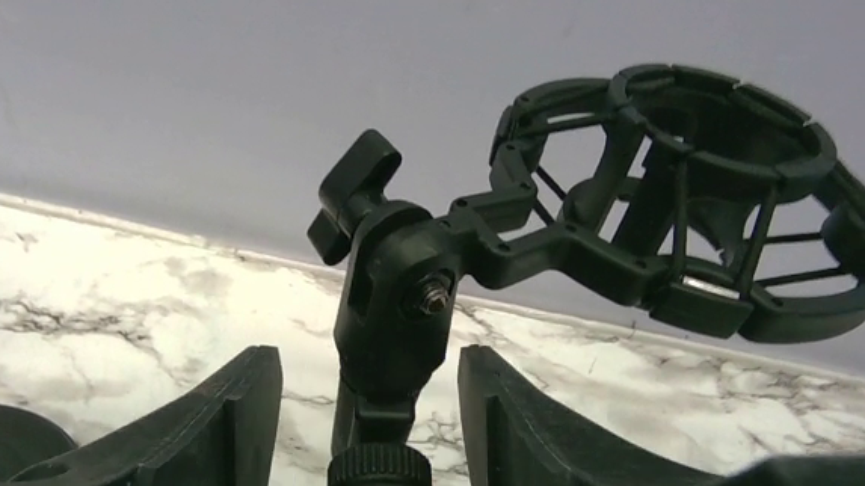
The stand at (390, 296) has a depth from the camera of four inches.
